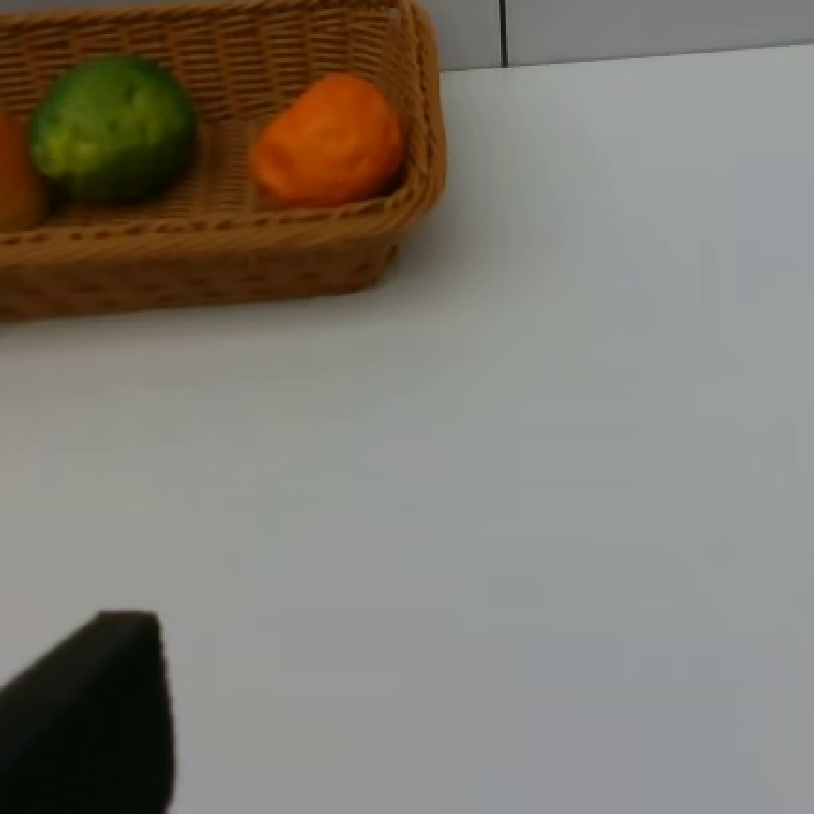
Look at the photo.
- gap fingertips the tan basket at column 209, row 242 (cm): 40.0
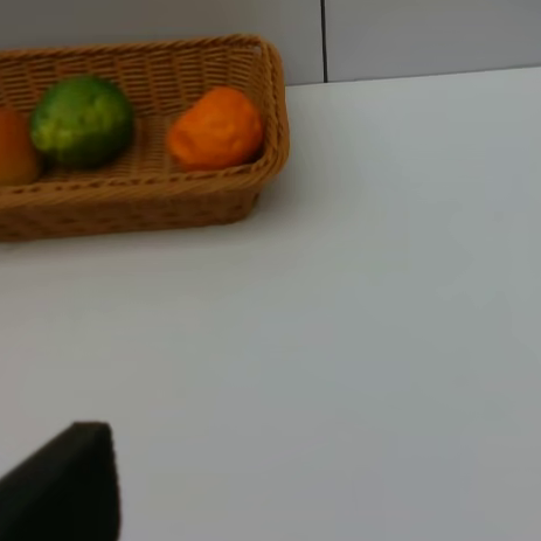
- gap fingertips the orange at column 216, row 136 (cm): 42.5
